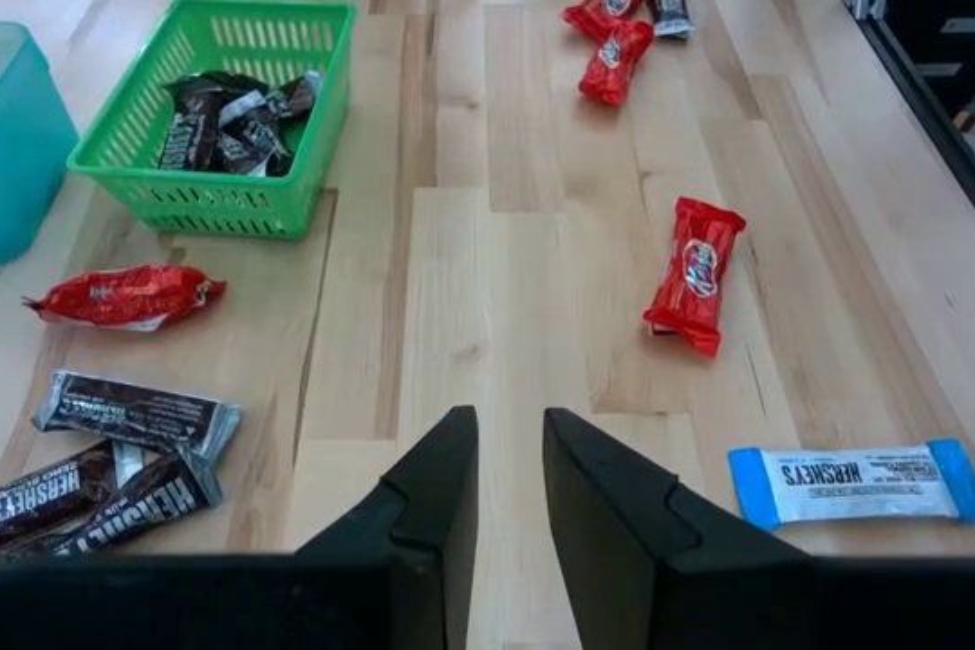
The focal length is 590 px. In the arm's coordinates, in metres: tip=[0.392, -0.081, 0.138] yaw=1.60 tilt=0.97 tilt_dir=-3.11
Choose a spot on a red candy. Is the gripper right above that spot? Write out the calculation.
Red candy: pixel (125, 293)
Going straight down, the gripper lands at: (483, 591)
Offset right in the image ~ -0.170 m
Offset up in the image ~ 0.127 m
Image right, in the arm's axes = (cos(yaw), sin(yaw)) = (cos(1.60), sin(1.60)) = (-0.029, 1.000)
Image up, in the arm's axes = (-sin(yaw), cos(yaw)) = (-1.000, -0.029)
Move = offset right * image right + offset up * image up = -0.170 * (-0.029, 1.000) + 0.127 * (-1.000, -0.029) = (-0.122, -0.174) m
Goal = tip + move = (0.392, -0.081) + (-0.122, -0.174) = (0.270, -0.255) m
Distance to move = sqrt((-0.122)**2 + (-0.174)**2) = 0.213 m
Lined up (within 0.02 m)? 0.213 >= 0.02, so no
